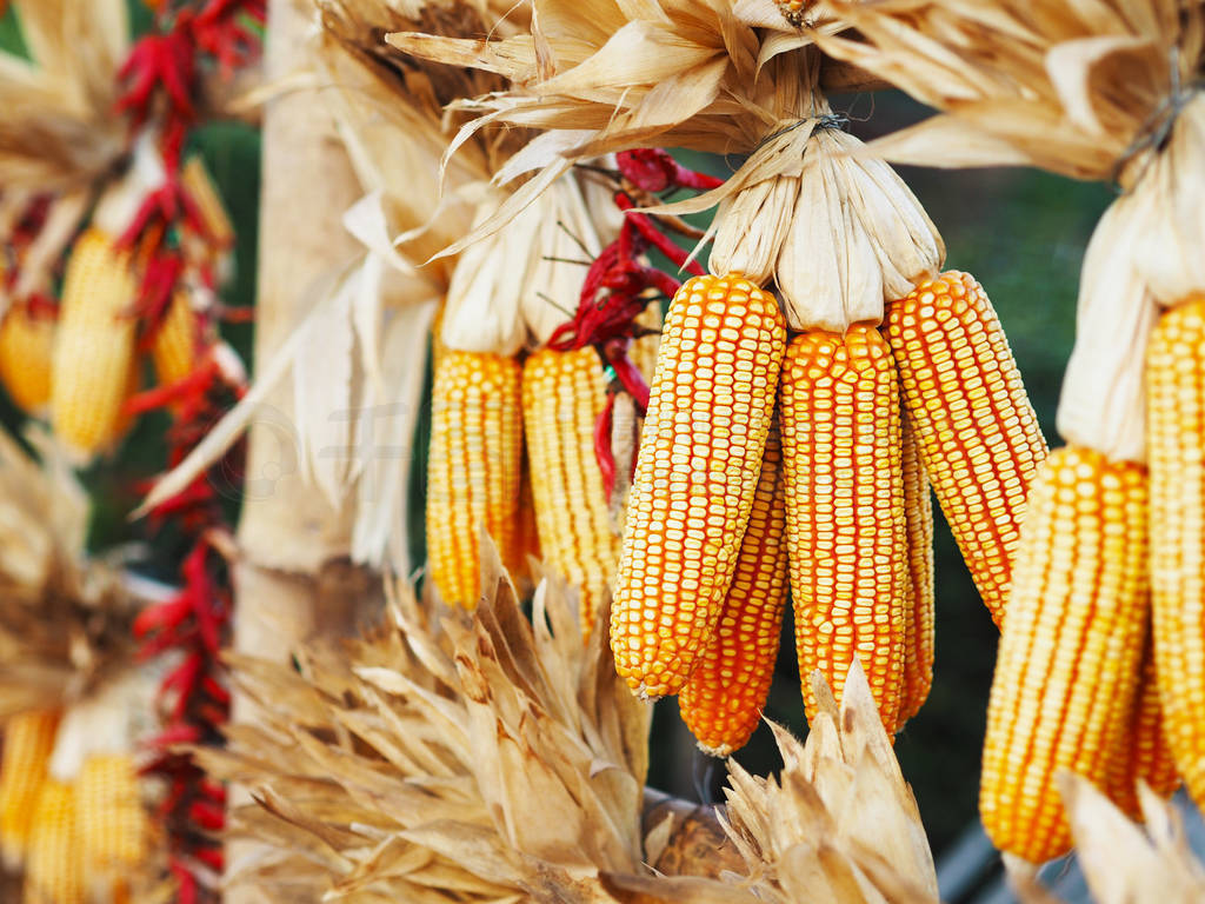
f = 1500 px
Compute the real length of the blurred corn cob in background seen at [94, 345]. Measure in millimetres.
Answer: 182
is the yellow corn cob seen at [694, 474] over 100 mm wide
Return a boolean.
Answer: False
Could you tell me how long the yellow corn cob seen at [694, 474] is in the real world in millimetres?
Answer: 170
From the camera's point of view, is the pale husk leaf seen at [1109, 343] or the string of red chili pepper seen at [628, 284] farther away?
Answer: string of red chili pepper
